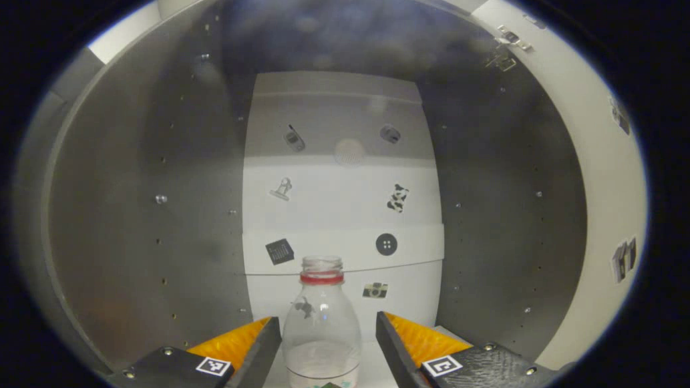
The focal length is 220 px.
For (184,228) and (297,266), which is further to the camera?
(297,266)

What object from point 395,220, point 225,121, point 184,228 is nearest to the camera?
point 184,228

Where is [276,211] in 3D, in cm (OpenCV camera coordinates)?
(-11.5, 3.2, 34.4)

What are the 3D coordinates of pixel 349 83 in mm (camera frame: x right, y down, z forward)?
(16, -286, 429)

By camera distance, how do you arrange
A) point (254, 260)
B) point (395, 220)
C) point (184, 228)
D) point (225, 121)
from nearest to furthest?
point (184, 228), point (225, 121), point (254, 260), point (395, 220)

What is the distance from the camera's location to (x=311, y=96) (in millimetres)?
405

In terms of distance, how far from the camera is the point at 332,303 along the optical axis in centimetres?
13.0

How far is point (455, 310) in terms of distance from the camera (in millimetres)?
312

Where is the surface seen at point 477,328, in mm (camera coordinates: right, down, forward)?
(235, 251, 241)

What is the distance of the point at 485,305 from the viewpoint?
24.3cm

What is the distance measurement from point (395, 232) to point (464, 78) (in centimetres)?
35.0

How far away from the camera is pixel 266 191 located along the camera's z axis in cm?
34.8

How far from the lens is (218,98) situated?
0.688ft

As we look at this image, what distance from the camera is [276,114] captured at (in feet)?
1.254

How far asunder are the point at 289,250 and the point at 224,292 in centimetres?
14.4

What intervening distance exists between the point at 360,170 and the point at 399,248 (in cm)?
17.7

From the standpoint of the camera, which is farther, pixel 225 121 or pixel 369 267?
pixel 369 267

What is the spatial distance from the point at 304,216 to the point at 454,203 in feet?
0.896

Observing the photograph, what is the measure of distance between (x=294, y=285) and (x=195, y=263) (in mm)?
211

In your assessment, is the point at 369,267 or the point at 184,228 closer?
the point at 184,228

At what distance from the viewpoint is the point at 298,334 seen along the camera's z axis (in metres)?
0.118

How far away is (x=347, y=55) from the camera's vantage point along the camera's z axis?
1.171 feet

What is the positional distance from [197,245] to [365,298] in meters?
0.302
